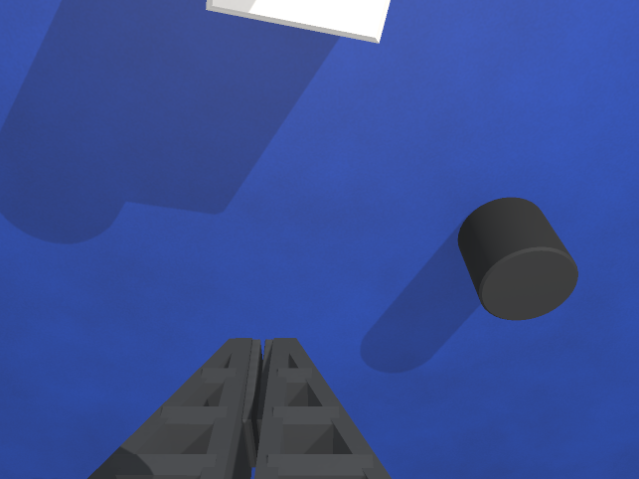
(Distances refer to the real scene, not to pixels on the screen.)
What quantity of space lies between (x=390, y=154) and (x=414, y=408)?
122 millimetres

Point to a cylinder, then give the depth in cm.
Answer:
(516,259), 14.7 cm

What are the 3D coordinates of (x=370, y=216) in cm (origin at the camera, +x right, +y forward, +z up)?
(1.6, 16.9, 0.7)

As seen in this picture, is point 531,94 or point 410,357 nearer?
point 531,94

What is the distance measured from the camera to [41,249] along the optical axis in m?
0.172

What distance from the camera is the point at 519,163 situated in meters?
0.160

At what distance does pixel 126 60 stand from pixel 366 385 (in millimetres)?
149

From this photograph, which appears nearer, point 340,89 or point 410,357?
point 340,89

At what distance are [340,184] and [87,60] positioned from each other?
0.076 m

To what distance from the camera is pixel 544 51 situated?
0.461 ft

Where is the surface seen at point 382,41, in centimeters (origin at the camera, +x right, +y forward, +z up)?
(1.6, 13.7, 5.0)

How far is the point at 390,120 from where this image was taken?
0.150 metres

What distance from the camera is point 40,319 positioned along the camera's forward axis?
190 mm

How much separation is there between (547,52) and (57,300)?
171 millimetres

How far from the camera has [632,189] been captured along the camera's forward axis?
166 millimetres

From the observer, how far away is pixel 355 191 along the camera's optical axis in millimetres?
163

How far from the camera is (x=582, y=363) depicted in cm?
21.4
